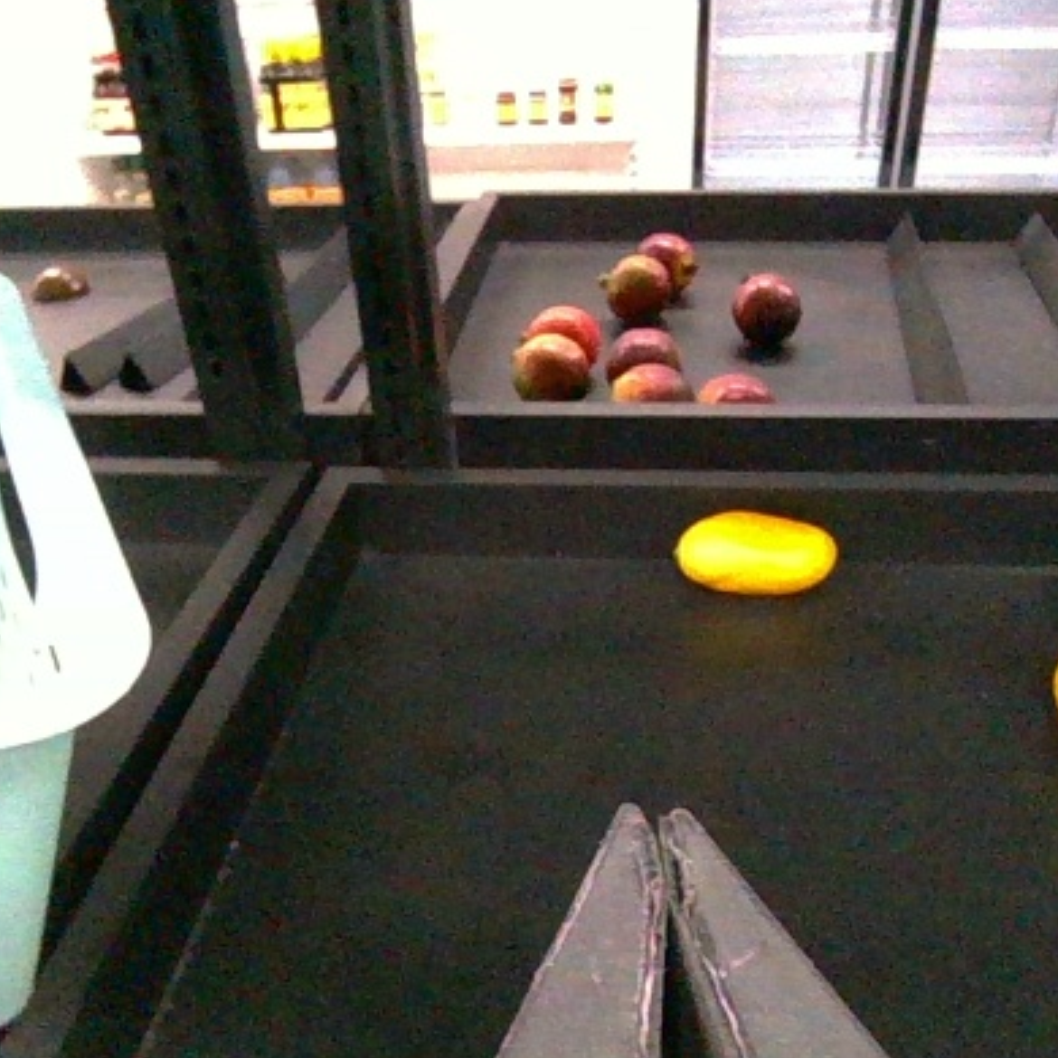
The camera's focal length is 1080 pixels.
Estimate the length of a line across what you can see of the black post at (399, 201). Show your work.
Real size: about 6.4 cm
Edges: (346, 207), (429, 198)
Size in pixels = sqrt((429 - 346)^2 + (207 - 198)^2) = 83 px
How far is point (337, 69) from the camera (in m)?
0.759
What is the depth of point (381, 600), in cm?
85.4
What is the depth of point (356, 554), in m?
0.896
